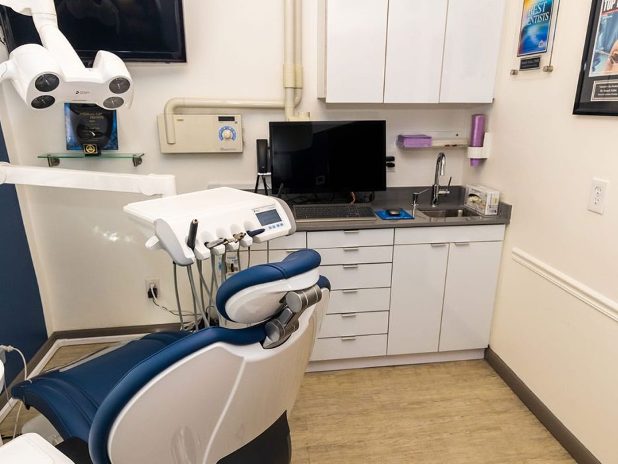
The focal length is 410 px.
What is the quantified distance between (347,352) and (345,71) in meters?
1.58

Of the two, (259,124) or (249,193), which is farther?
(259,124)

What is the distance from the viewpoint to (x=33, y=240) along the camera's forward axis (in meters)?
2.45

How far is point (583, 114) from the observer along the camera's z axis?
1.76 meters

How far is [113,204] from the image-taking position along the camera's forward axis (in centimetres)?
249

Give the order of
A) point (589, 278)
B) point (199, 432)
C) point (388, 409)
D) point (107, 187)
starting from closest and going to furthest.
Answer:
point (199, 432) → point (107, 187) → point (589, 278) → point (388, 409)

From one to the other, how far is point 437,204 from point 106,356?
204 cm

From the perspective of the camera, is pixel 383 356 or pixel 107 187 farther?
pixel 383 356

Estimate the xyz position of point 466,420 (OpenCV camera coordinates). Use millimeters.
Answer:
(791, 950, 2077)

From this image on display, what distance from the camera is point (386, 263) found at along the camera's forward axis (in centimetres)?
228

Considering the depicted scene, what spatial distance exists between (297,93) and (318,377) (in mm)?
1681

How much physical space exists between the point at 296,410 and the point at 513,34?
230cm

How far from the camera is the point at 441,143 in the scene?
8.49 feet

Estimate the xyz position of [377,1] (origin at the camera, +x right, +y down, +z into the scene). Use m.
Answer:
(0.35, -1.19, 2.12)

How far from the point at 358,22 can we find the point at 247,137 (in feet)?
2.95

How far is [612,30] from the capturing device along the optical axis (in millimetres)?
1604

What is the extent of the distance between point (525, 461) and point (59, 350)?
2.70 meters

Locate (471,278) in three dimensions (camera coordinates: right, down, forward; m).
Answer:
(0.93, 0.27, 2.37)

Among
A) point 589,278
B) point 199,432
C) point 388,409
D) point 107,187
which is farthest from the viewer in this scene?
point 388,409

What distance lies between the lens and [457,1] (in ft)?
7.15

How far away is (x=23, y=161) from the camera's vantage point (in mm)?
2316

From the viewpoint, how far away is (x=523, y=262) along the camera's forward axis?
7.14 feet

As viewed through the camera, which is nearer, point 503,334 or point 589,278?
point 589,278
